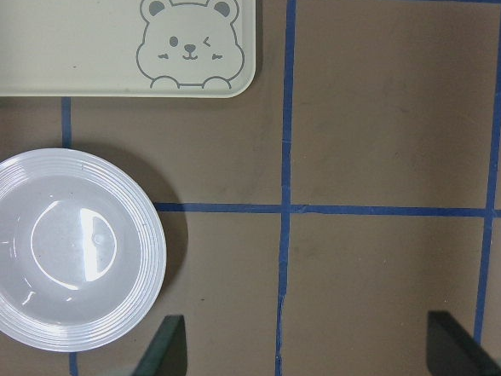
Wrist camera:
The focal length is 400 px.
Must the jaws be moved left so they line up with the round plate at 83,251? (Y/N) Y
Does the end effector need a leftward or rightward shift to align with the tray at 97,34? Easy: left.
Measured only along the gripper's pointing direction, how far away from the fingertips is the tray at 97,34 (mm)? The tray at 97,34 is 284mm ahead.
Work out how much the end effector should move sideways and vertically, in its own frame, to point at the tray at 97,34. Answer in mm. Move the gripper 202mm left and 182mm up.
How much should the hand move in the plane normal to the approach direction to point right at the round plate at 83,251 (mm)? It's 229mm left and 57mm down.
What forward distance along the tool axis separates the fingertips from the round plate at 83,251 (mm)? The round plate at 83,251 is 284mm ahead.
